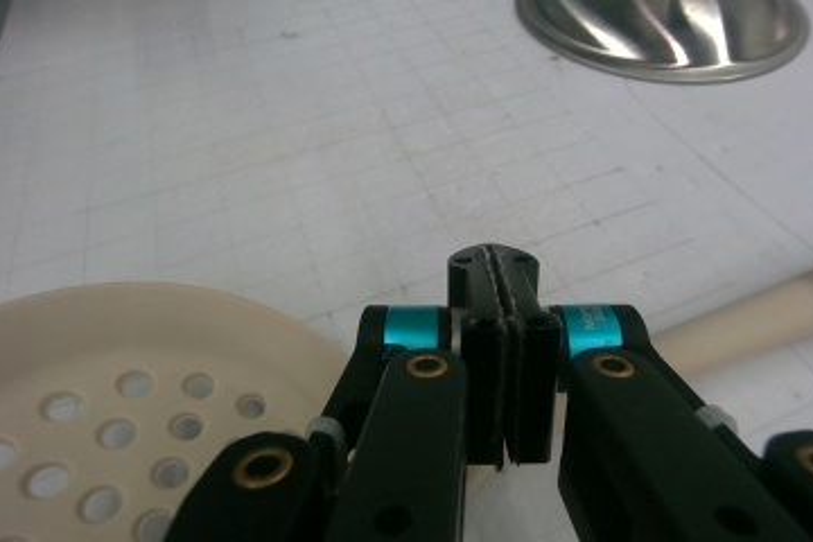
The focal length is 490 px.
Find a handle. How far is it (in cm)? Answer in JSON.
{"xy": [796, 299], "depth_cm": 14.5}
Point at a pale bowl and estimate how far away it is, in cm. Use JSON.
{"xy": [95, 396], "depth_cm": 13.5}
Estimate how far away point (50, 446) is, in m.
0.13
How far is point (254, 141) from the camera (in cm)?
20.1
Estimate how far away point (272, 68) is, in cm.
23.6
